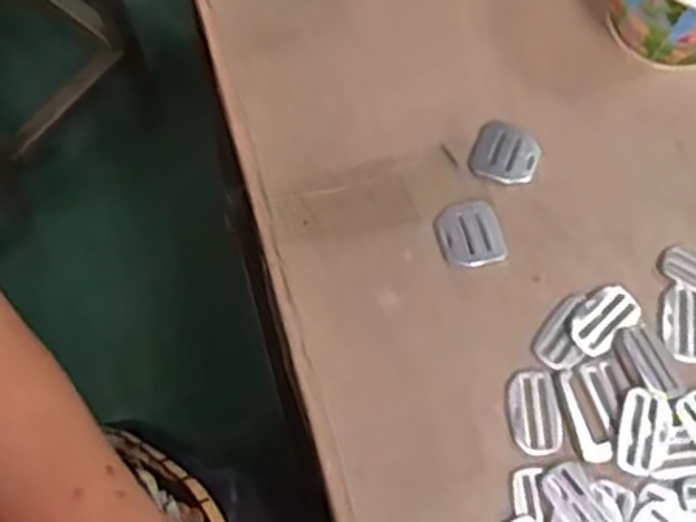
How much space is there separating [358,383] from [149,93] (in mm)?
1029

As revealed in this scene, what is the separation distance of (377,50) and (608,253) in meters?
0.196

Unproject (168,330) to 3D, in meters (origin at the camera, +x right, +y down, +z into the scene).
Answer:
(-0.263, 0.102, 1.326)

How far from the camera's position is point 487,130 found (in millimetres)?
584

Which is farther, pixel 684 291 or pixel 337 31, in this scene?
pixel 337 31

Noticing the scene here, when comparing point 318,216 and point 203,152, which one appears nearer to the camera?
point 318,216

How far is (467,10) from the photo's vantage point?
0.619 meters

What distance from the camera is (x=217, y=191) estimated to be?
1394 millimetres

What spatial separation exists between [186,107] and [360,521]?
3.411ft

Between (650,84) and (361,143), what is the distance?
7.55 inches

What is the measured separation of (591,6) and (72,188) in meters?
1.031

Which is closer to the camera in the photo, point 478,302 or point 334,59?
point 478,302

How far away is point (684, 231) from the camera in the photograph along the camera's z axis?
565mm

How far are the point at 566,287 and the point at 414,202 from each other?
103mm

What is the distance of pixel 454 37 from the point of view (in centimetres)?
61.3

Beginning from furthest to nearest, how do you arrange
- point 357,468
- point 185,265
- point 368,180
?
point 185,265, point 368,180, point 357,468

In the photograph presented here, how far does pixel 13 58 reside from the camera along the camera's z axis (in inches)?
58.77

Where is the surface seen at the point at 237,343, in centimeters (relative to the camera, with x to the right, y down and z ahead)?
(-15.4, 11.5, 127.7)

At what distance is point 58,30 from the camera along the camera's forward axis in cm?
146.8

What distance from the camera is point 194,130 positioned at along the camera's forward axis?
1.421m

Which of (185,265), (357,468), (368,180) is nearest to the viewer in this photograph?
(357,468)

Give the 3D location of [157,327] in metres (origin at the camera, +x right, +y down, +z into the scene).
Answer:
(-0.280, 0.098, 1.333)

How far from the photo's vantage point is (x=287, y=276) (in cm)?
54.0
